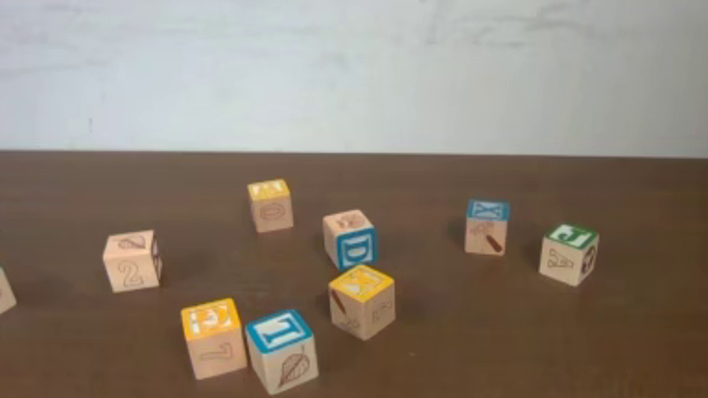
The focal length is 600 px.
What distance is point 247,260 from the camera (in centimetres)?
46.1

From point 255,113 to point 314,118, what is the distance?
60 mm

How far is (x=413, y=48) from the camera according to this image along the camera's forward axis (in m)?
0.576

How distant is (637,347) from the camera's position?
347 millimetres

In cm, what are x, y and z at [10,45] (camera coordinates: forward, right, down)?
(62.5, -33.4, -15.0)

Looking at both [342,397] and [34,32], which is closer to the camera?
[342,397]

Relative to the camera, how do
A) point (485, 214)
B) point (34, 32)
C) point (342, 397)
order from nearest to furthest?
point (342, 397) < point (485, 214) < point (34, 32)

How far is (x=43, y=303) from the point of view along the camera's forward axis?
0.427 m

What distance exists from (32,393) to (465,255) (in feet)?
0.956

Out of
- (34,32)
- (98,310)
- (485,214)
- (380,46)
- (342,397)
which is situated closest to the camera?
(342,397)

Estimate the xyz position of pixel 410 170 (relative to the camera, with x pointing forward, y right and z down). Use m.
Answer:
(0.592, 0.057, -0.028)

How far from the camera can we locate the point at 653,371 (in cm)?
32.9

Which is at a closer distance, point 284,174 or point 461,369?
point 461,369

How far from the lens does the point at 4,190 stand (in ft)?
1.938

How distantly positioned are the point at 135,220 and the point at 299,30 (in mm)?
229

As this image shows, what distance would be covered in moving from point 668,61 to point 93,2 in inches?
21.56

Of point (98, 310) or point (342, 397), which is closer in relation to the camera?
point (342, 397)

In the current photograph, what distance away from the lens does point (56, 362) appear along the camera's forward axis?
0.371m

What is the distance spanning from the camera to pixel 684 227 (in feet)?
1.541

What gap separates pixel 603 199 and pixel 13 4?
58.0cm

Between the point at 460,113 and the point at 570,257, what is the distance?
0.778ft

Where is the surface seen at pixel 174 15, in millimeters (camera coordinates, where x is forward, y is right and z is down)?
(591, -167, -172)

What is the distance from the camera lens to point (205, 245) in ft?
1.586
